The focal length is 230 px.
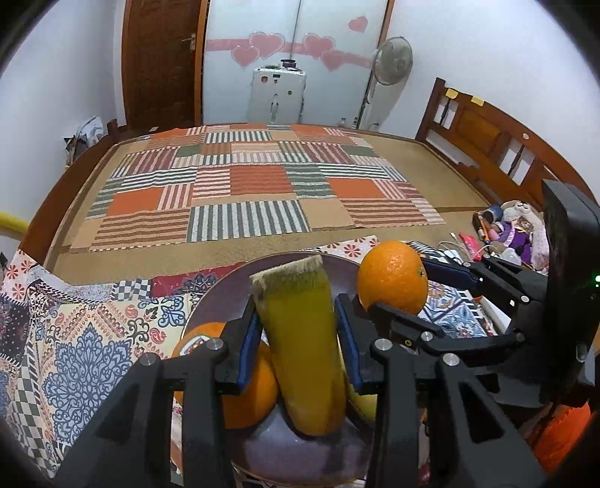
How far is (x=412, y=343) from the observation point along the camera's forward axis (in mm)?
112

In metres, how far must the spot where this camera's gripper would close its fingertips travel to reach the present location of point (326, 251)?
0.385

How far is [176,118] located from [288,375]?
266.3 cm

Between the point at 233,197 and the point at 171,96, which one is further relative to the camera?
the point at 171,96

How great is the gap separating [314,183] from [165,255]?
1.573 ft

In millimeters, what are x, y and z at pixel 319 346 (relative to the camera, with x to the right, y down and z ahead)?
(9, 50, 102)

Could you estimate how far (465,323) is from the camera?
0.204 meters

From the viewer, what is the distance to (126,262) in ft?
1.312

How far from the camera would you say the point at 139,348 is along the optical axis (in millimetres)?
147

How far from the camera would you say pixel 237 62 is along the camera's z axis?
1.352m

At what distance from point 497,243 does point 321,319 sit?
89.8 cm

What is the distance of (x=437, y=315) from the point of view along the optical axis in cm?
21.0

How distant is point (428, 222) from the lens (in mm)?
666

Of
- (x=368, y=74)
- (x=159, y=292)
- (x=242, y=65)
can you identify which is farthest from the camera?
(x=368, y=74)

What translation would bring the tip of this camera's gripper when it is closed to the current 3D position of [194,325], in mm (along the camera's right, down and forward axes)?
(-80, 28, 21)

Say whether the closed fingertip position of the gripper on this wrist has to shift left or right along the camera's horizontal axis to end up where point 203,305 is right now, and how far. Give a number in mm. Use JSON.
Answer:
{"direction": "left", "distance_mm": 76}

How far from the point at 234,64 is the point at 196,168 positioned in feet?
4.399

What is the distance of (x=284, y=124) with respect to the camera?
1.091 meters

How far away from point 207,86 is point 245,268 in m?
1.891

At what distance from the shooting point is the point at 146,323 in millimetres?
163

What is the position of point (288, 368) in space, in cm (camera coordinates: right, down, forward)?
(-0.6, 6.3, 10.2)

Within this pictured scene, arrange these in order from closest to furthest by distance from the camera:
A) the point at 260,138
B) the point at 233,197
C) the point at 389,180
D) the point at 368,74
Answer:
the point at 233,197, the point at 389,180, the point at 260,138, the point at 368,74

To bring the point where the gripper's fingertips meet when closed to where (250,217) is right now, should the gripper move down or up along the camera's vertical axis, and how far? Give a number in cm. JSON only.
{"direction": "up", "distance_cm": 9.4}

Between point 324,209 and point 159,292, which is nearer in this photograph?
point 159,292

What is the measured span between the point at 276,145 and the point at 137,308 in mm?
845

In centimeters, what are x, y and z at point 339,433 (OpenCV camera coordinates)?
(2.7, 13.4, 11.8)

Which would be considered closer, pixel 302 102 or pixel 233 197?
pixel 233 197
